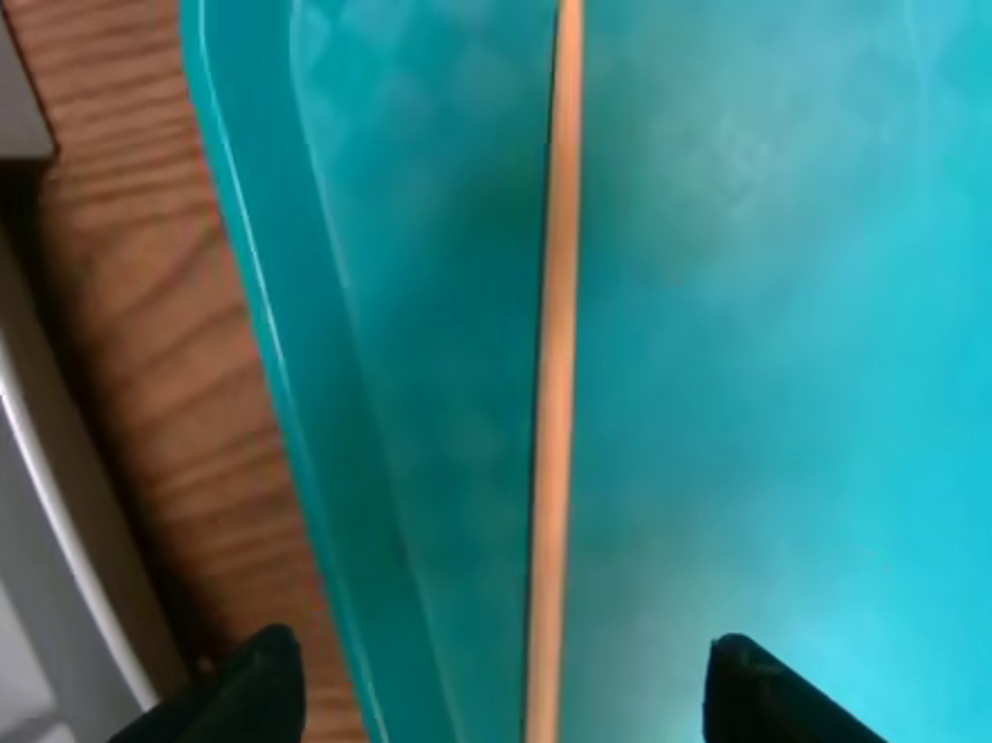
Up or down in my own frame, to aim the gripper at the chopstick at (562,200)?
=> Up.
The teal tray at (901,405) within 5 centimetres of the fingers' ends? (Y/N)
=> N.
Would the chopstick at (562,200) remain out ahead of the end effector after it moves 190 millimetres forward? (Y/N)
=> N.
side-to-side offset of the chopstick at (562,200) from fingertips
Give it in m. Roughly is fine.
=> 0.01 metres to the right.
